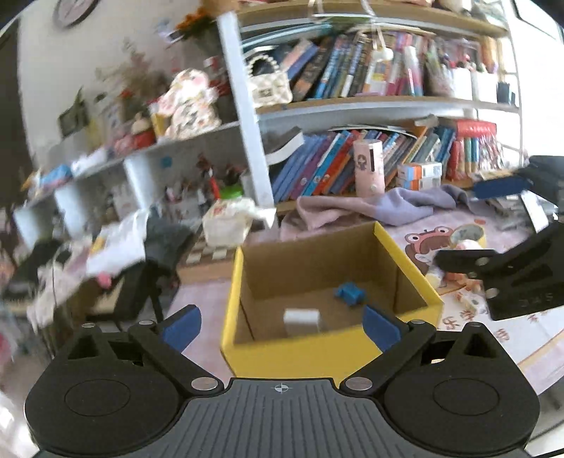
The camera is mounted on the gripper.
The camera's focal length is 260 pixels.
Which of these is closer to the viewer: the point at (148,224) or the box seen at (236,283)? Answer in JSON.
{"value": "box seen at (236,283)"}

